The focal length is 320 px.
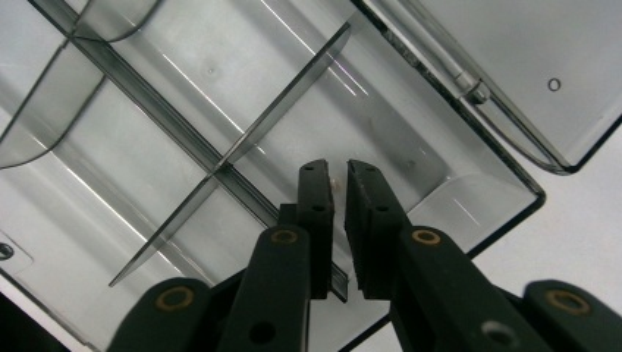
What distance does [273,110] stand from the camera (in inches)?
3.77

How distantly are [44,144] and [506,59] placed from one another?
17.0 cm

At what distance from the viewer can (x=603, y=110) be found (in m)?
0.103

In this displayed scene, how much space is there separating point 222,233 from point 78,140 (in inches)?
2.68

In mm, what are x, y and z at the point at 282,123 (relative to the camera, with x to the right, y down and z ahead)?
(-10, -19, 116)

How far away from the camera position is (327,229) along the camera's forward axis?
0.074 meters

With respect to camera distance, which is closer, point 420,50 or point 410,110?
point 420,50

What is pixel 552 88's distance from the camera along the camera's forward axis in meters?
0.104

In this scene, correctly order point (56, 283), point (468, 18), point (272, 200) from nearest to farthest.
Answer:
point (468, 18) → point (272, 200) → point (56, 283)

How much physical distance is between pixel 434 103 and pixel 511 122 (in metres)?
0.043

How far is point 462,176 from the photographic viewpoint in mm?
113

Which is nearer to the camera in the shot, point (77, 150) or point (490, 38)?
point (490, 38)

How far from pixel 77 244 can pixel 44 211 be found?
1.9 centimetres

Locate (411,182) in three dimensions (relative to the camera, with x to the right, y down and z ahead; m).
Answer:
(0.037, 0.003, 0.116)

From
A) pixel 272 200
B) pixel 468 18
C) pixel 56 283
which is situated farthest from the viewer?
pixel 56 283

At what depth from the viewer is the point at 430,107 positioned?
0.109 meters

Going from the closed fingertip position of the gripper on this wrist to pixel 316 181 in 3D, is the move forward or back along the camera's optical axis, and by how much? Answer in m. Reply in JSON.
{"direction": "back", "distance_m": 0.025}

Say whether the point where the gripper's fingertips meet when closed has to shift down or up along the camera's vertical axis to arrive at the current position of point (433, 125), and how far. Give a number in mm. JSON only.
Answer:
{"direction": "up", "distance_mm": 24}

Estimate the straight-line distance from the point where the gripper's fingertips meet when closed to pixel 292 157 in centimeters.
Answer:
2.1

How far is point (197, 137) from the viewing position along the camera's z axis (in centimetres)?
12.0

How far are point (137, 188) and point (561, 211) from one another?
0.526 ft

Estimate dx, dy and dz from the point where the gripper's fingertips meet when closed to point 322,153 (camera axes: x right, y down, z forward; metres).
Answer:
(-0.005, -0.015, 0.004)

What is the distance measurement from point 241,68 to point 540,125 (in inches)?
4.11

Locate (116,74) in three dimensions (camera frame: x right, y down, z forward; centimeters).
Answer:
(-6.9, -3.6, 11.3)

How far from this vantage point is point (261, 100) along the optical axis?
0.115 m

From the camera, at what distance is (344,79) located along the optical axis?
11.0cm

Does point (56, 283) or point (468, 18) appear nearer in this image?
point (468, 18)
